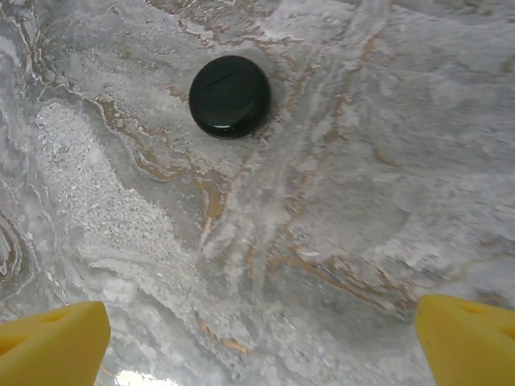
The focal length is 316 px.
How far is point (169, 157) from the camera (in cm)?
20.3
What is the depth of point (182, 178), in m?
0.199
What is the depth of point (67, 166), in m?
0.222
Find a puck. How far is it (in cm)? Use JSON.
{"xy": [230, 97], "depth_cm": 17.6}
